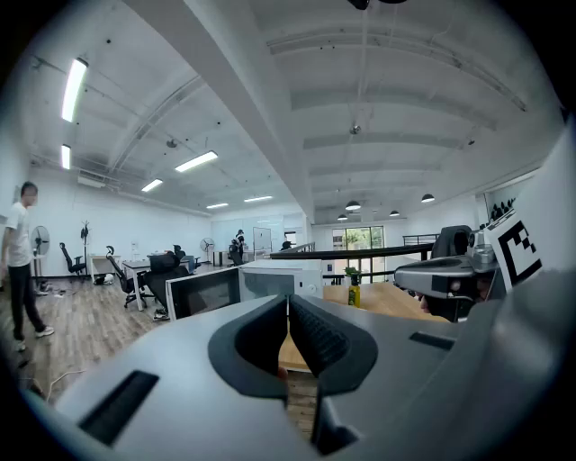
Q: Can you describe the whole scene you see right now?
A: I see a large, bright office-like room with white walls, a white beamed ceiling with long lights, and a wood-look floor. There are desks, dark office chairs and standing fans, and a person in a white top and dark trousers is on the left. My gripper's dark jaws are in the foreground, with a wooden surface beyond them.
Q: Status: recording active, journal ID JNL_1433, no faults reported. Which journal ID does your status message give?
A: The journal ID is JNL_1433.
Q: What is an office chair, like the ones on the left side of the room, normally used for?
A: It is normally used for sitting on while working at a desk.
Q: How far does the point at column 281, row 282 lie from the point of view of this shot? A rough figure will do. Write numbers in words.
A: Seventy-two centimetres
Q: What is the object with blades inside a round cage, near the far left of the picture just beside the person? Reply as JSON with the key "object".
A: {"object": "standing fan"}
